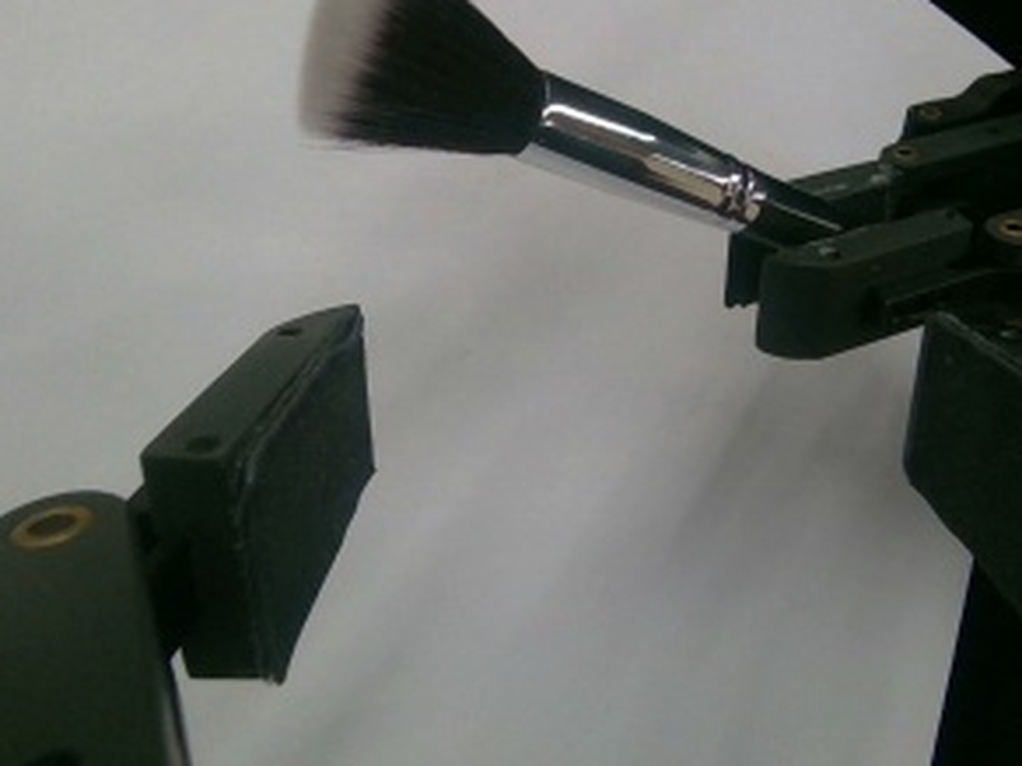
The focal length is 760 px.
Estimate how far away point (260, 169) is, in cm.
22.3
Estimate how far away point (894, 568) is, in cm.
24.2
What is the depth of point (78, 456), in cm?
16.9
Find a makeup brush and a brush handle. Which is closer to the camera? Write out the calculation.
Makeup brush: pixel (418, 75), depth: about 9.7 cm
Brush handle: pixel (603, 145), depth: about 11.8 cm
Depths: 9.7 < 11.8
Closer: makeup brush
